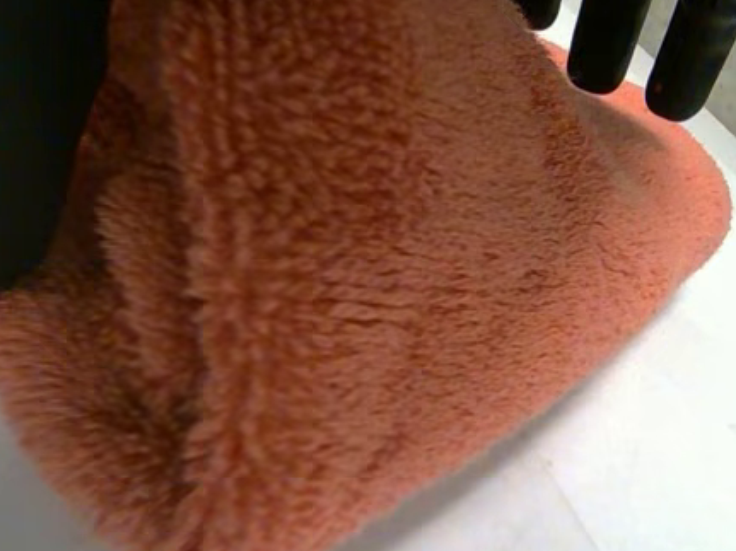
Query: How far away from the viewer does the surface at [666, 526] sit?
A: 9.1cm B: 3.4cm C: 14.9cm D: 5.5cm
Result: C
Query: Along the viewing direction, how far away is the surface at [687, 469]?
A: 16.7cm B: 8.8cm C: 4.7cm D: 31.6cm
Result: A
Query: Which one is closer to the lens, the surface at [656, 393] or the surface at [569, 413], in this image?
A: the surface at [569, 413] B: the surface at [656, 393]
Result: A
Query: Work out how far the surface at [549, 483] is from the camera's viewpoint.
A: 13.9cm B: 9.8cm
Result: A
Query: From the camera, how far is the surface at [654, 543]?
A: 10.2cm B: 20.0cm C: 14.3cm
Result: C
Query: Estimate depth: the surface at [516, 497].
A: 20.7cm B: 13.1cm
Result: B
